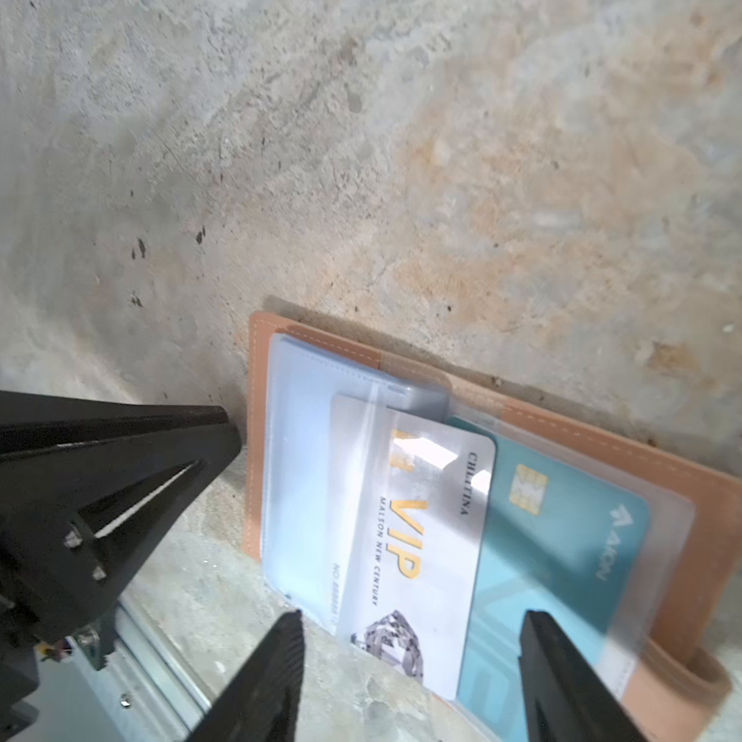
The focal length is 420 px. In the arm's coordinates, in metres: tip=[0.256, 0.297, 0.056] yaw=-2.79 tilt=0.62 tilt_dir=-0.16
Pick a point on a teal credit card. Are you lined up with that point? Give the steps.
Teal credit card: at (558, 532)
Spot straight below the gripper: (477, 557)
Error right in the picture ≈ 0.022 m
Error up in the picture ≈ 0.013 m
Picture right, in the arm's axes = (cos(yaw), sin(yaw)) = (cos(-2.79), sin(-2.79)) = (-0.939, -0.344)
Picture up, in the arm's axes = (-sin(yaw), cos(yaw)) = (0.344, -0.939)
Move = error right * picture right + error up * picture up = 0.022 * (-0.939, -0.344) + 0.013 * (0.344, -0.939) = (-0.016, -0.020) m
Goal = tip + move = (0.256, 0.297) + (-0.016, -0.020) = (0.240, 0.277) m
Length of the move = sqrt((-0.016)^2 + (-0.020)^2) = 0.026 m
Lined up (within 0.02 m)? 0.026 >= 0.02, so no
